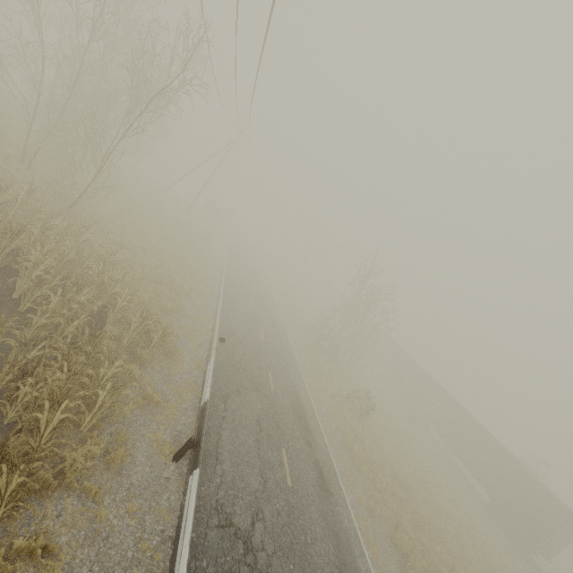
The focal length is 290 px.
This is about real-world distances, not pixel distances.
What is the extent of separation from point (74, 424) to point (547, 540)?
32324mm

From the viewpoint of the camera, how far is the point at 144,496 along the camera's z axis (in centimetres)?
663

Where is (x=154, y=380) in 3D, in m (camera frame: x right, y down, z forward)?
(-4.48, 3.20, 9.72)

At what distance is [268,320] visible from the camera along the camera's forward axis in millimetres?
23859

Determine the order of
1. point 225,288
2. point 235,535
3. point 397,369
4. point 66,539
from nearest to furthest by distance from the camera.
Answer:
point 66,539
point 235,535
point 225,288
point 397,369

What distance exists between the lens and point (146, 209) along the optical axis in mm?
23891

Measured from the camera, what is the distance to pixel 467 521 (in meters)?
20.3

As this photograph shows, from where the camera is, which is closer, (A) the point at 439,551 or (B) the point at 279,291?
(A) the point at 439,551

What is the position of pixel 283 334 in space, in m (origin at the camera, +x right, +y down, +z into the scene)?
(-0.26, 4.04, 24.19)

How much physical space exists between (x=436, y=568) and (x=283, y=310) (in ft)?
76.7

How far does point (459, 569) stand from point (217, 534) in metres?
14.1

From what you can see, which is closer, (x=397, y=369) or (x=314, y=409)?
(x=314, y=409)

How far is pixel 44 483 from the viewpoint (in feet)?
17.8

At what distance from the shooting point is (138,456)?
7273 millimetres

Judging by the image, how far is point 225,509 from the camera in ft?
24.8

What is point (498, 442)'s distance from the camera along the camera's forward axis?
1059 inches

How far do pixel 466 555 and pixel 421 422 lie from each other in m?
15.7

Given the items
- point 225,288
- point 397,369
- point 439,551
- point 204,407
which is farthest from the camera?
point 397,369

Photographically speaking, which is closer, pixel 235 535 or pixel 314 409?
pixel 235 535

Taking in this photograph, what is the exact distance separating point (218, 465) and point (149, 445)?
7.02ft
